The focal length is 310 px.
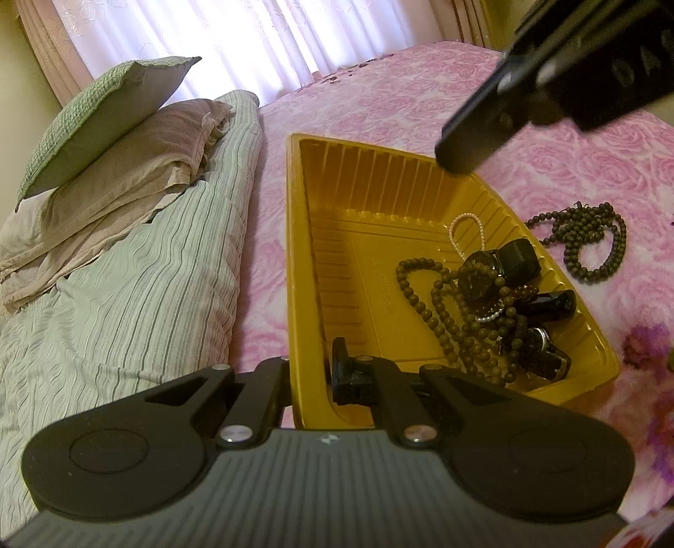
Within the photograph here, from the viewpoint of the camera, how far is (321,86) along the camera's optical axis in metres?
1.030

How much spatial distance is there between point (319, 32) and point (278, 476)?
6.165 ft

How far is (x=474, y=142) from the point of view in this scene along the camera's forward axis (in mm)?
94

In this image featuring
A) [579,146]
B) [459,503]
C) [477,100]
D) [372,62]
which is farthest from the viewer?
[372,62]

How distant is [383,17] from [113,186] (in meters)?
1.704

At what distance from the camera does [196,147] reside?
1.695 ft

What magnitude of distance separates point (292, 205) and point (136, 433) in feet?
0.515

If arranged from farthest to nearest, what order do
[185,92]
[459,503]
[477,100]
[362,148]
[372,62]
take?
[185,92] > [372,62] > [362,148] > [477,100] > [459,503]

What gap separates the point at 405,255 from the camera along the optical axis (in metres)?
0.267

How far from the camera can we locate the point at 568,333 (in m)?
0.173

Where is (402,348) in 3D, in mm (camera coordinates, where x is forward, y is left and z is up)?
(196, -48, -52)

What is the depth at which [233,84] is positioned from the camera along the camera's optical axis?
1.528m

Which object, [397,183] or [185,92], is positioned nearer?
[397,183]

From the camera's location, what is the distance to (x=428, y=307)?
0.742 ft

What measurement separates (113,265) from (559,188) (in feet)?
2.038

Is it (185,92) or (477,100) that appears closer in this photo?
(477,100)

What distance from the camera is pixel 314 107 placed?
0.862 metres

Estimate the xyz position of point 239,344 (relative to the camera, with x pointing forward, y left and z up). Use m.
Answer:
(0.318, 0.095, -0.081)

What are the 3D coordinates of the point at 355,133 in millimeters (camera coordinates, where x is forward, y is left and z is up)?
(609, -55, 280)

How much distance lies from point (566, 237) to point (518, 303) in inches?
4.59

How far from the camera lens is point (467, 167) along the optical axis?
103 millimetres

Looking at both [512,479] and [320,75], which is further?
[320,75]

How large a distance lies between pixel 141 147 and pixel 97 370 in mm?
405
